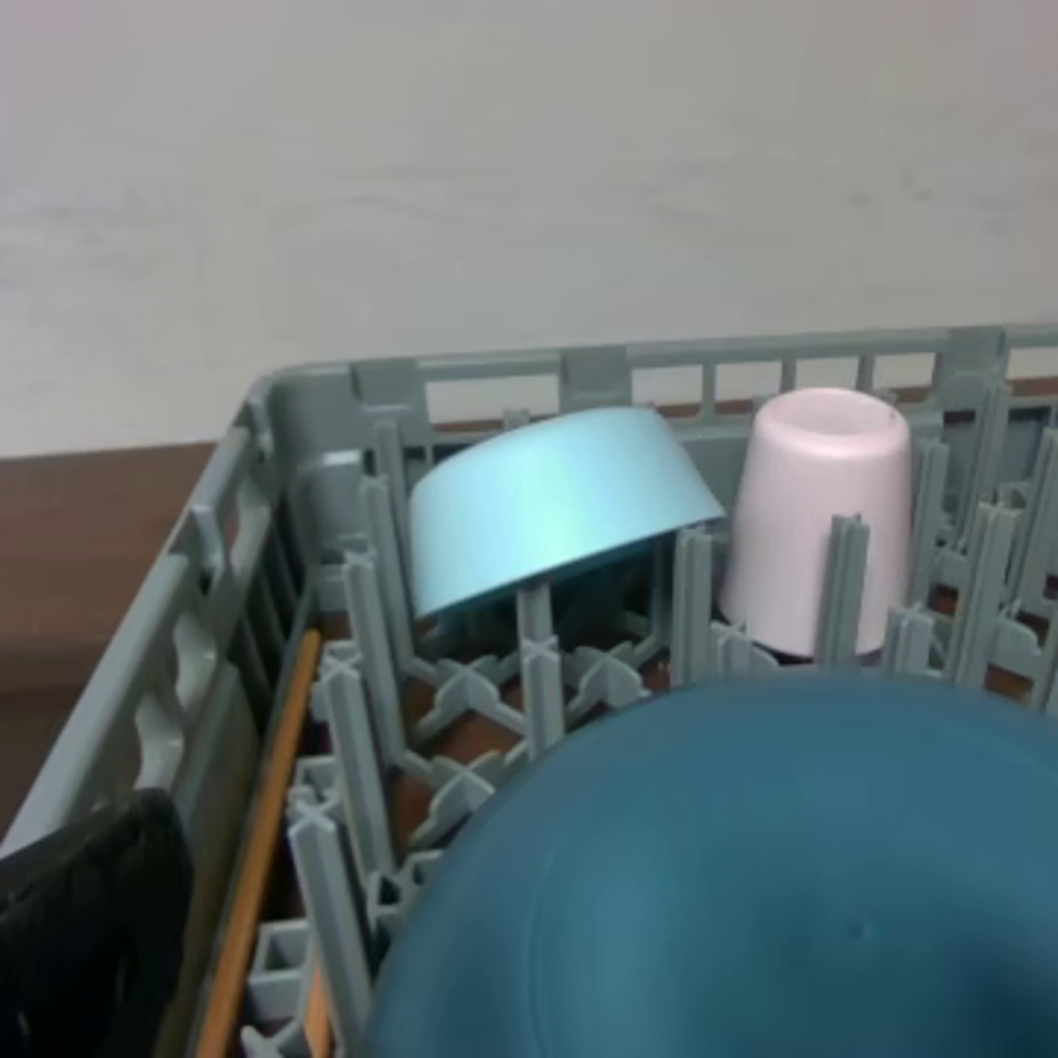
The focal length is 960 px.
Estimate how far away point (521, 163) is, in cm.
55.3
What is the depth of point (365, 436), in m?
0.419
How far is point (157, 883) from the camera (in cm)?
9.0
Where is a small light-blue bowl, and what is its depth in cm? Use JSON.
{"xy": [580, 483], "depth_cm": 30.5}
